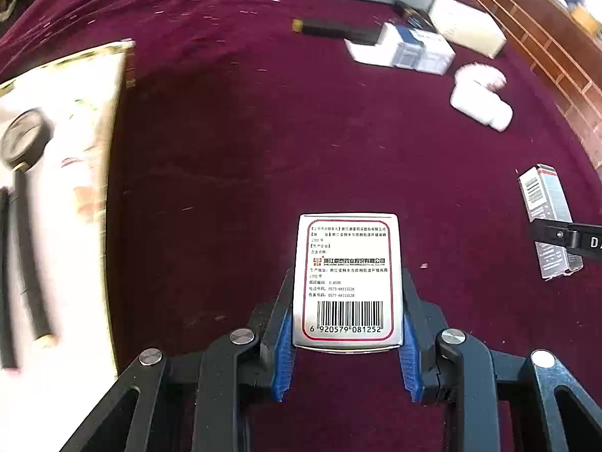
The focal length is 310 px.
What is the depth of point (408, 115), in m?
0.27
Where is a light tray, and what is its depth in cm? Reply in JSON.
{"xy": [91, 101], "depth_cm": 16.7}
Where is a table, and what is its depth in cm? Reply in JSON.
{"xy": [253, 141], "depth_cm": 21.8}
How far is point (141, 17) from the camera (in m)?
0.26
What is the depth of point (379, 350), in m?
0.09
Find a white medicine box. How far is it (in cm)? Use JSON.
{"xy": [347, 280], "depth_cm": 9.3}
